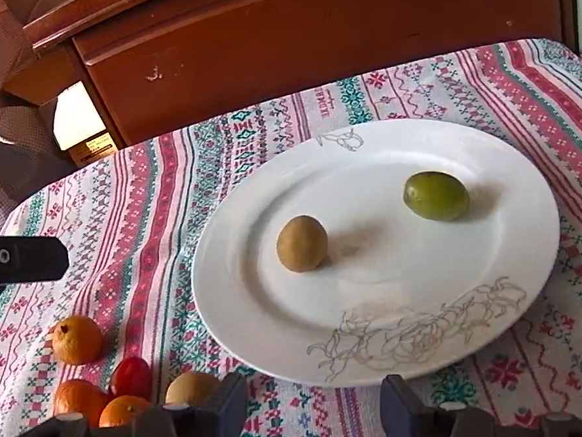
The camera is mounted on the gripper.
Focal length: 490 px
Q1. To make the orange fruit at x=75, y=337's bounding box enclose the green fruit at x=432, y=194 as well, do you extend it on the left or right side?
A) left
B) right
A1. B

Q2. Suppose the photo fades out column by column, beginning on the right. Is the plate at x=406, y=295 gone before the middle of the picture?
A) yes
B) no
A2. A

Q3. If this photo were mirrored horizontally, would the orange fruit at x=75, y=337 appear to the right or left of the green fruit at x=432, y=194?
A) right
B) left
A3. A

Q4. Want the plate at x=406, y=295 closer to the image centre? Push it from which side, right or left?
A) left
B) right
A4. B

